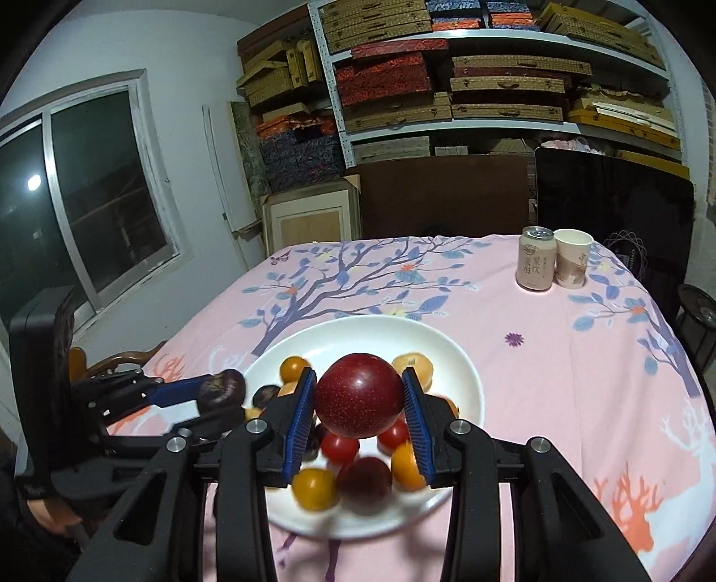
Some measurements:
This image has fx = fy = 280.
Of the point at (488, 224) and the red plum at pixel (358, 394), which is a longer way from the camera?
The point at (488, 224) is further away.
What's the range from the camera to the point at (496, 301) in centimetres?
About 37.8 centimeters from the camera.
Find the distance between the point at (398, 460) and the camera. [centimetres]
Maybe 17.9 centimeters.
camera to the point at (372, 208) distance pls
[centimetres]
It's 133.6 centimeters away.
Nearer to camera: the point at (230, 144), or the point at (491, 117)?
The point at (491, 117), it seems.
How far does the point at (184, 242) lie from the point of view of this shot in centimetres?
I'd estimate 121.8 centimeters.
